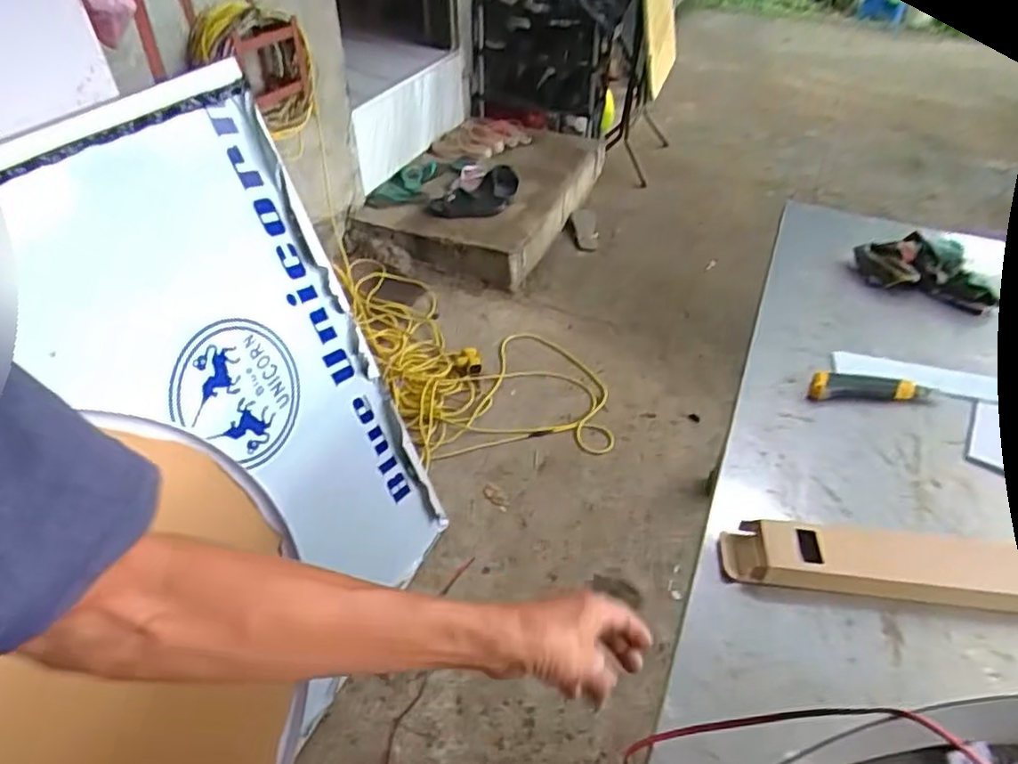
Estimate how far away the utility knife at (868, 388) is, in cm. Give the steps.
Opposite edges: (807, 391), (930, 391)
Physical span across the view ≈ 16.0 cm
Span in pixels = 930 − 807 = 123 px
Focal length ≈ 670 px
Depth = focal length × physical span / span in pixels = 670 × 16.0 / 123 = 87.2 cm
